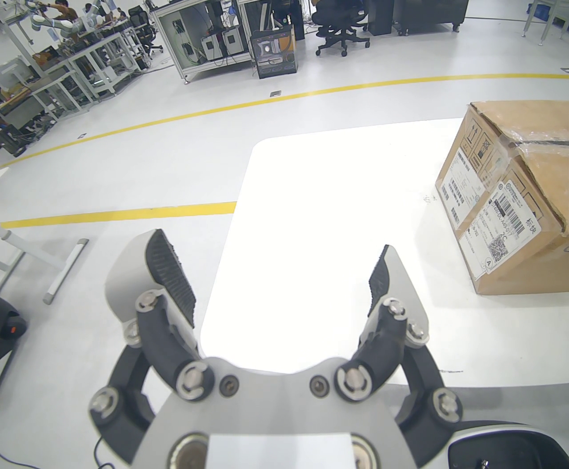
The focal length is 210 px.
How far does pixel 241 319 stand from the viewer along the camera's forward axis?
34.9cm

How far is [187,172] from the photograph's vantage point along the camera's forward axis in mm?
1726

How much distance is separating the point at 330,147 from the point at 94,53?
16.320ft

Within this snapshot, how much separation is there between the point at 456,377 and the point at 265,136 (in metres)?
1.898

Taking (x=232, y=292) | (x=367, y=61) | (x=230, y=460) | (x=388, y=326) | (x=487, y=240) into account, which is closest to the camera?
(x=230, y=460)

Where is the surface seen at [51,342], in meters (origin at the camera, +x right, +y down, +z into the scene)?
(-1.229, 0.577, 1.052)

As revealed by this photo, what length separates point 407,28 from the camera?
2.594 meters

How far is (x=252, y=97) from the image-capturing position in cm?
229.3

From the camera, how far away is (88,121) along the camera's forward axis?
10.029ft

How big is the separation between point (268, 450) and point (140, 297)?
72mm

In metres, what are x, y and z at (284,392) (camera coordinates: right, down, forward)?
(0.002, 0.043, 0.057)

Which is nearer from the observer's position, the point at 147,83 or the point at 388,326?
the point at 388,326

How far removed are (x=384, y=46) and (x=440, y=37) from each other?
77.5 cm

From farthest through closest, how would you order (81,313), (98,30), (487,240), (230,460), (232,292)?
(98,30)
(81,313)
(232,292)
(487,240)
(230,460)

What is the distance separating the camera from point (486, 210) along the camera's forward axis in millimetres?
275

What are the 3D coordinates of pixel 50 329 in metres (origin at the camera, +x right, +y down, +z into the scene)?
(-1.286, 0.524, 1.100)

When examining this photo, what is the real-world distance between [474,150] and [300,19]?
4.150 meters

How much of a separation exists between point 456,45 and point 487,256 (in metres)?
3.567

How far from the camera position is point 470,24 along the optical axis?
2671 mm

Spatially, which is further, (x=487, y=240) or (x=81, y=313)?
(x=81, y=313)

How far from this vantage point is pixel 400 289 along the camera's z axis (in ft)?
0.310

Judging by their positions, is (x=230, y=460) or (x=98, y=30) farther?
(x=98, y=30)

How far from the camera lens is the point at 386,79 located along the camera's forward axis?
6.551 ft
